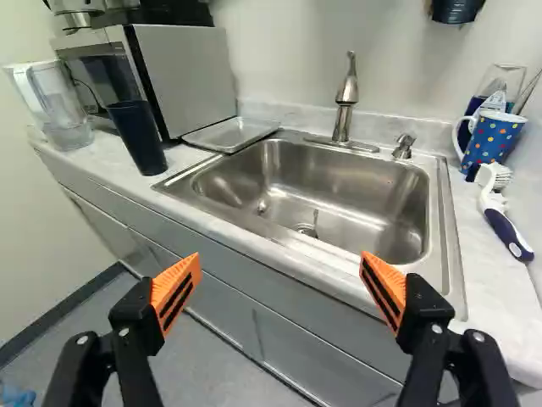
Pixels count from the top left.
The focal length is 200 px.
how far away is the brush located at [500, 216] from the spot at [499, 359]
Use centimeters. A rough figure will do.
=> around 39 centimeters
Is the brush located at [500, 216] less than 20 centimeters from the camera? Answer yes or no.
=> no
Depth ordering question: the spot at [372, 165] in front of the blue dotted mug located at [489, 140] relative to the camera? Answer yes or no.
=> no
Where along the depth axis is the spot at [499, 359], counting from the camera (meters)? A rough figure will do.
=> around 0.09 meters
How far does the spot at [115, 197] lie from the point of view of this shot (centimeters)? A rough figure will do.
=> around 54 centimeters
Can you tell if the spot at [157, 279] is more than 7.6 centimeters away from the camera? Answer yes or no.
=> yes
